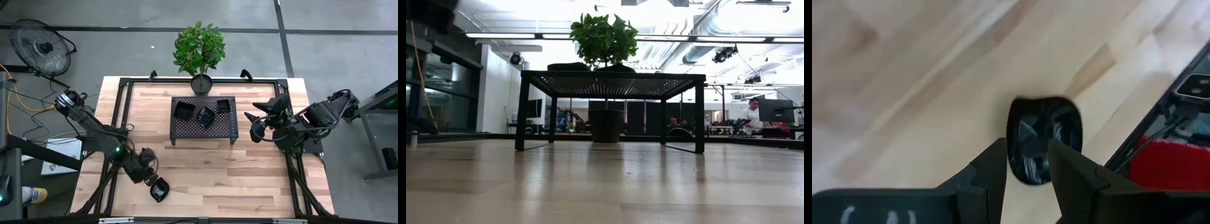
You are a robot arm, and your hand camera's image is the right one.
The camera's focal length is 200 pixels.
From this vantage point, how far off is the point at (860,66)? 15 centimetres
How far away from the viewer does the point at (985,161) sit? 8 centimetres
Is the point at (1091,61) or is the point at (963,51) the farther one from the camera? the point at (1091,61)
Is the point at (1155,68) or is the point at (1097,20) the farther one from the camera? the point at (1155,68)
